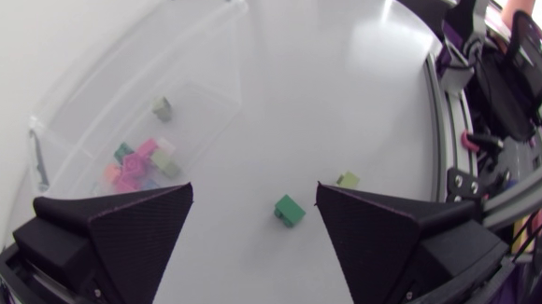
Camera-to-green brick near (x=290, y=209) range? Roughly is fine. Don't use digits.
Twenty-three centimetres.
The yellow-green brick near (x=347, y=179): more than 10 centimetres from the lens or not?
Yes.
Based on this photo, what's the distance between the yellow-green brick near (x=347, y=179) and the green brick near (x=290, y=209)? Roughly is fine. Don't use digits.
Eight centimetres.
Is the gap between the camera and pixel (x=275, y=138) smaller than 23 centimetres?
No.
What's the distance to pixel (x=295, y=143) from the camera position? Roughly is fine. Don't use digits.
Thirty centimetres.
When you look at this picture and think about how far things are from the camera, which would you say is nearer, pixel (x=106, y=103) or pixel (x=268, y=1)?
Pixel (x=106, y=103).
